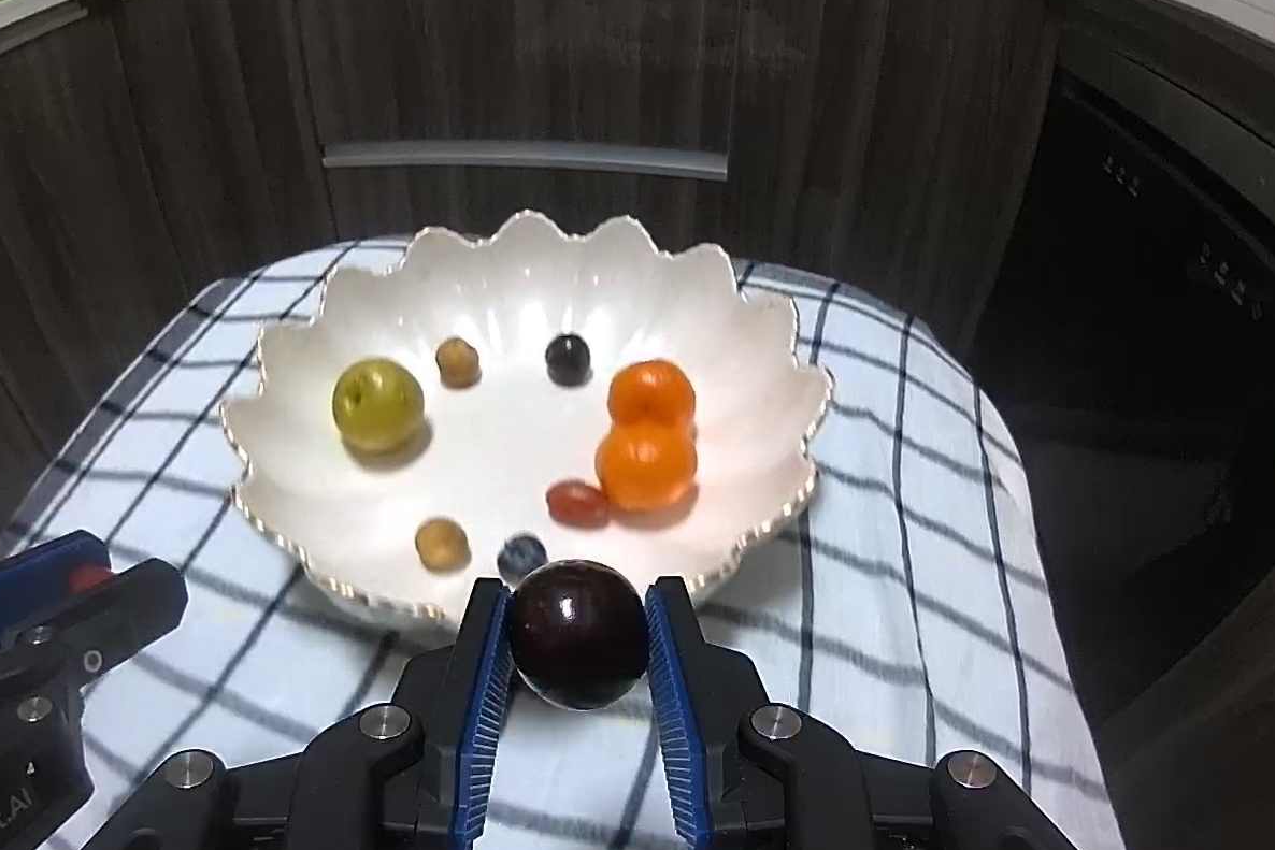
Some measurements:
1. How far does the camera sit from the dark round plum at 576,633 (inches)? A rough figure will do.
Around 4 inches.
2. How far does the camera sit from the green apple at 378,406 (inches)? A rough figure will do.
Around 13 inches.
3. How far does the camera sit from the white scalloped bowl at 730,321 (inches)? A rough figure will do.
Around 14 inches.
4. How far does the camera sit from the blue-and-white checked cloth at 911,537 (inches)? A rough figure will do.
Around 12 inches.
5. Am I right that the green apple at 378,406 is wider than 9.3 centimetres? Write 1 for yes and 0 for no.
0
